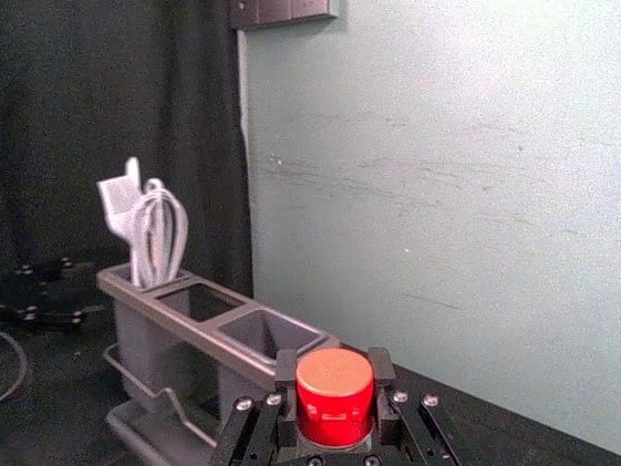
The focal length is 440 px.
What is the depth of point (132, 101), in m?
0.89
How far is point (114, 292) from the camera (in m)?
0.37
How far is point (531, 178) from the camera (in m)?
0.67
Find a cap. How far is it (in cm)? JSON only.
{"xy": [335, 394], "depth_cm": 13.3}
